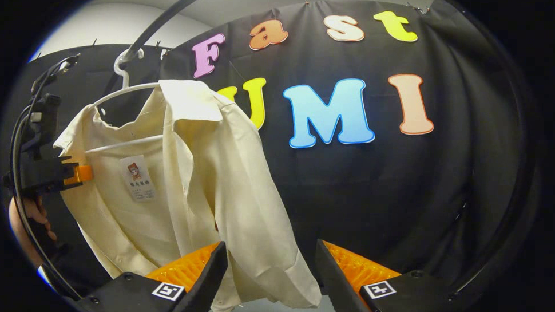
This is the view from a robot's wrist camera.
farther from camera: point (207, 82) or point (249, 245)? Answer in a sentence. Point (207, 82) sits farther back.
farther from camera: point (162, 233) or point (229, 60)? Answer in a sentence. Point (229, 60) sits farther back.
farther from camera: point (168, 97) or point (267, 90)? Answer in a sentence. Point (267, 90) sits farther back.
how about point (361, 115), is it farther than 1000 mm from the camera Nope
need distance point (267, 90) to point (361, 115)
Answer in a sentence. The distance is about 445 mm.
